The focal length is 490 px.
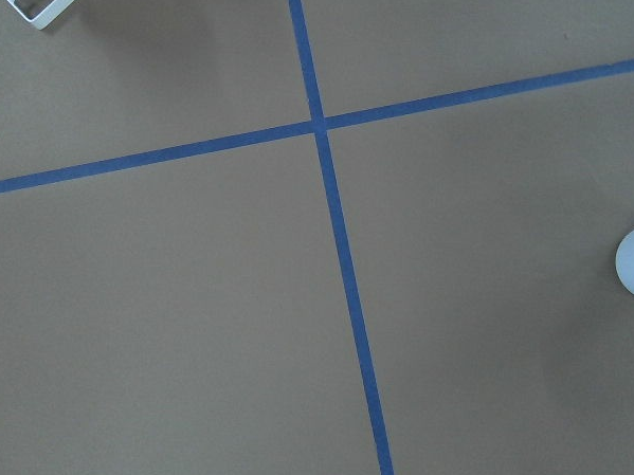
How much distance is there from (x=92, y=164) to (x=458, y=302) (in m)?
0.31

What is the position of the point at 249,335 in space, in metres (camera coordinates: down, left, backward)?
(0.077, 0.053, -0.385)

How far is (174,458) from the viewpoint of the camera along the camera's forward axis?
38.3 centimetres

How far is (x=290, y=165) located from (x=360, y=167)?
0.06 m

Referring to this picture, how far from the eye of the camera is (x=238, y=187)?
38.8 cm

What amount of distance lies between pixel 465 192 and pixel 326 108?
0.13 meters

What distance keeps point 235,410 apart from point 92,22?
329 mm

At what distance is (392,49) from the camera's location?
39.0 centimetres

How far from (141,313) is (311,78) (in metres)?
0.23

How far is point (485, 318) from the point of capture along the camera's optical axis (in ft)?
1.27

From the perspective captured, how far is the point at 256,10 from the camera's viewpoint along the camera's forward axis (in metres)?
0.39

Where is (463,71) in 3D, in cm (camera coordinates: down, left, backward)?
(-13.1, -11.5, -39.0)

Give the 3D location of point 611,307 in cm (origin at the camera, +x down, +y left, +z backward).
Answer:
(5.5, -23.0, -38.7)

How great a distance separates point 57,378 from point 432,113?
361 mm

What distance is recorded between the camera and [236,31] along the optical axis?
15.37 inches

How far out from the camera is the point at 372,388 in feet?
1.26

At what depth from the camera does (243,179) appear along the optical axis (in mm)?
388

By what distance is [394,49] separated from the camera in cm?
39.0
